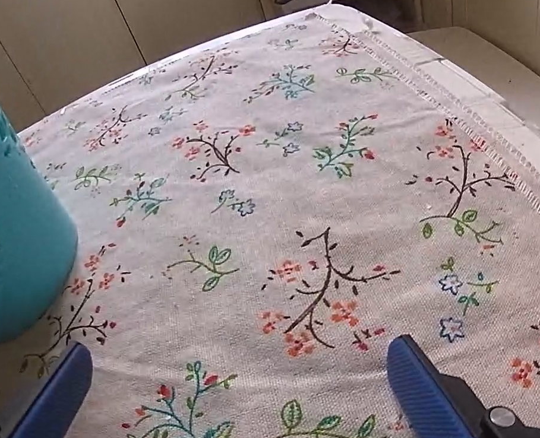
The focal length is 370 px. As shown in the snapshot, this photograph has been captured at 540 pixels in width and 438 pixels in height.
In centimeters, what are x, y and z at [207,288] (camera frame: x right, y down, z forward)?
(-2.7, 3.0, 15.2)

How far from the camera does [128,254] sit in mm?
175

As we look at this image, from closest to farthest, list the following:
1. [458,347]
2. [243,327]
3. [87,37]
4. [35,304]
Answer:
[458,347] → [243,327] → [35,304] → [87,37]

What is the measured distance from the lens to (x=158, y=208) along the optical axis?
7.53 inches

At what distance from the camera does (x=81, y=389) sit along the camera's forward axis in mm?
94

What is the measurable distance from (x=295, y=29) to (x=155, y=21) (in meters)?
0.769

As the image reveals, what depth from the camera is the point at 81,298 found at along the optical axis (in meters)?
0.164

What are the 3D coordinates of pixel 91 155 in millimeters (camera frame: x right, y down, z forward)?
(-134, -50, 250)

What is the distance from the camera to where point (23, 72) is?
862mm

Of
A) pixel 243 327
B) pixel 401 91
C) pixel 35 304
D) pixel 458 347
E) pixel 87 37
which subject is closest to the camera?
pixel 458 347

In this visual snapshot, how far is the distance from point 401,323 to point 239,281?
0.068 m

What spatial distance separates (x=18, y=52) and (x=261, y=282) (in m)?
1.124

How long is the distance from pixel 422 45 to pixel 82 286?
291 millimetres

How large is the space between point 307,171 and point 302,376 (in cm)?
10.3

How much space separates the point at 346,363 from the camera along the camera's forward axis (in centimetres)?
11.6

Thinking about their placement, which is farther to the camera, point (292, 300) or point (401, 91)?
point (401, 91)

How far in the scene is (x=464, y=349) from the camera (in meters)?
0.108

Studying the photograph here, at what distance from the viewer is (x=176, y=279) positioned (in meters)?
0.158

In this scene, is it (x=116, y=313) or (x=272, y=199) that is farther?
(x=272, y=199)

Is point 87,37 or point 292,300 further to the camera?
point 87,37

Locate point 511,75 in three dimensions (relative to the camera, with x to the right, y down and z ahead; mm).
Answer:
(418, -251, 490)

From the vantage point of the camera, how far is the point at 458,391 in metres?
0.077

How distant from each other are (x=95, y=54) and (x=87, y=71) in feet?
0.211
